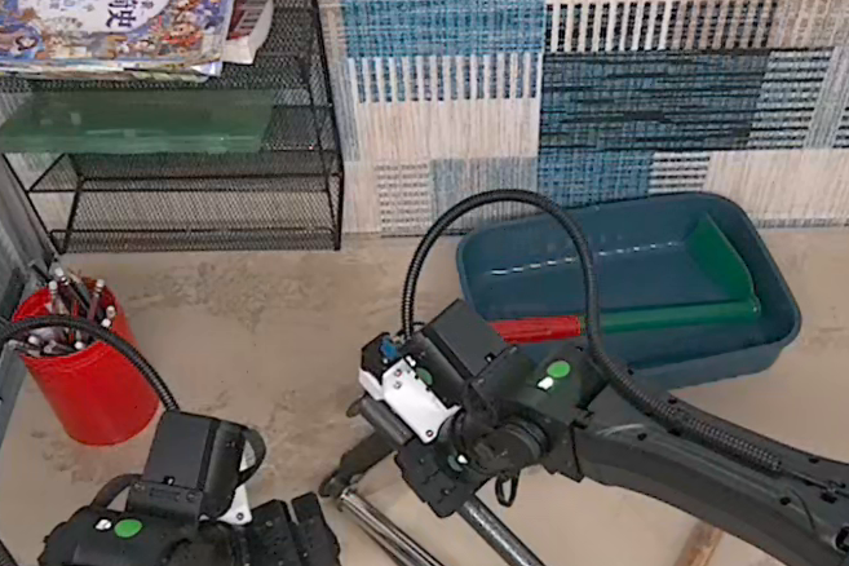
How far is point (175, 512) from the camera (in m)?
0.632
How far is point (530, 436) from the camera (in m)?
0.628
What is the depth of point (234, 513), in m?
0.746
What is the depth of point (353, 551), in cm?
96.1
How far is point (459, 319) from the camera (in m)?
0.687
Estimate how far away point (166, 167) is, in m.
1.176
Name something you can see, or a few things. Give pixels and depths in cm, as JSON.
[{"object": "green hoe red grip", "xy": [729, 299], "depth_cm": 114.5}, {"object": "black wire shelf rack", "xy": [251, 150], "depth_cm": 95.7}, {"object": "teal plastic storage box", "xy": [535, 262], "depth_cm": 121.2}, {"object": "green tray on shelf", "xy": [58, 120], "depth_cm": 100.5}, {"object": "red pen cup", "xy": [73, 371], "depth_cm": 93.8}]
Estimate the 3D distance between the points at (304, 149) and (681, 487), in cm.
56.7
